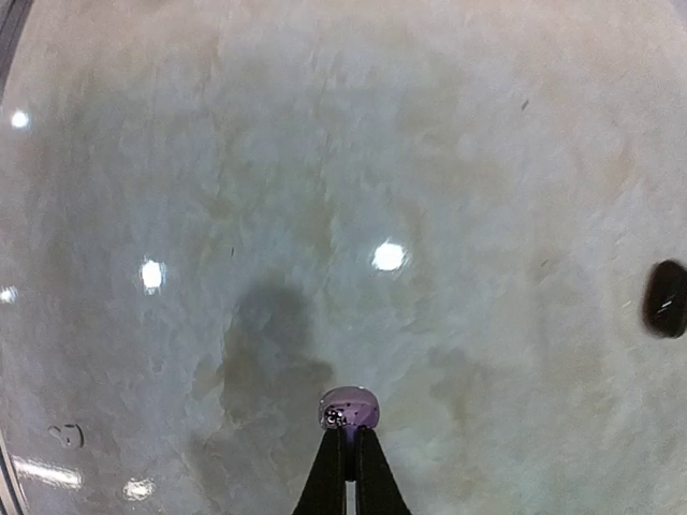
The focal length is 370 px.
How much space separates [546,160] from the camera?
20.6 cm

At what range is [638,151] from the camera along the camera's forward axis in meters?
0.210

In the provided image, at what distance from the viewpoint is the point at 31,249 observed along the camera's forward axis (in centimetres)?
19.2

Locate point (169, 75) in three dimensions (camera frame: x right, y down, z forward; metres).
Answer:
(-0.118, -0.120, 0.205)

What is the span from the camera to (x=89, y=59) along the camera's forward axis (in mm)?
206

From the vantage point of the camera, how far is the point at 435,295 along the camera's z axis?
196 millimetres

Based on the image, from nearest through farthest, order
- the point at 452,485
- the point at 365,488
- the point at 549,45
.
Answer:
the point at 365,488, the point at 452,485, the point at 549,45

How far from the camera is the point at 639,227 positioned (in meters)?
0.204

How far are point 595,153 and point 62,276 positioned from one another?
14.57 inches

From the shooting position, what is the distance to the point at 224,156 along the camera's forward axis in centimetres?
20.1

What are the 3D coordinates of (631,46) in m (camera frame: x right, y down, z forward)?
(0.257, -0.188, 0.220)

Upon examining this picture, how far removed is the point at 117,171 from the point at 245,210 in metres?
0.094

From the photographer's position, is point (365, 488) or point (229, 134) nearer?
point (365, 488)

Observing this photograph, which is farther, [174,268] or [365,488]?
[174,268]

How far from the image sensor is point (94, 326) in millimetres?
189

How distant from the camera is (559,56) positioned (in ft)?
0.704

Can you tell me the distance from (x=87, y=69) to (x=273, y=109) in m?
0.163

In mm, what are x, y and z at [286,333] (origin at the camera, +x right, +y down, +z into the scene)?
(-32, 42, 193)

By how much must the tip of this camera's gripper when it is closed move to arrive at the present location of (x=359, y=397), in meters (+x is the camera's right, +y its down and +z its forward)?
(0.003, -0.013, 0.005)

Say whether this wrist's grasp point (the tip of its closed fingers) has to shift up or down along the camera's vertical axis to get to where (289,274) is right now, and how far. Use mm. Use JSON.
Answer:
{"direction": "up", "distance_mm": 43}

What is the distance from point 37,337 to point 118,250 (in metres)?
0.096

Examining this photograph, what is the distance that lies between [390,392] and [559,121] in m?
0.207

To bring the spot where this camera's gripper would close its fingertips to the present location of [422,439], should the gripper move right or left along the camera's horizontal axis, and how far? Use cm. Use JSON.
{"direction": "right", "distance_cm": 4.3}

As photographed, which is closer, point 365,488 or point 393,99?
point 365,488

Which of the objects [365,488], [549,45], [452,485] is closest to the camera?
[365,488]

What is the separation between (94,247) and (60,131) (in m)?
0.099

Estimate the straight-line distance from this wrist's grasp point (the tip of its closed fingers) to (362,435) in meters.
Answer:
0.010
